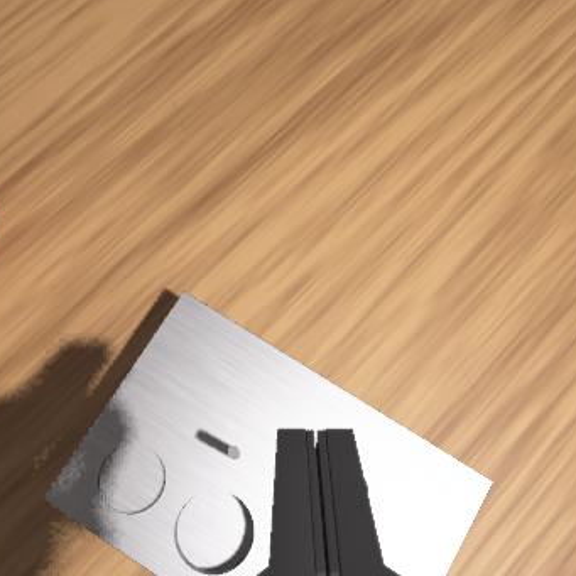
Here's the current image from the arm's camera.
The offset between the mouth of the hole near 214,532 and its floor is 1.5 centimetres.
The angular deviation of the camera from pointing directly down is 15 deg.
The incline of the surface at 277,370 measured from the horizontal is 0 deg.
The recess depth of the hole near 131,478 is 0.4 centimetres.
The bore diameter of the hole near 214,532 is 4.0 centimetres.
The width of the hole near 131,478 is 3.4 centimetres.
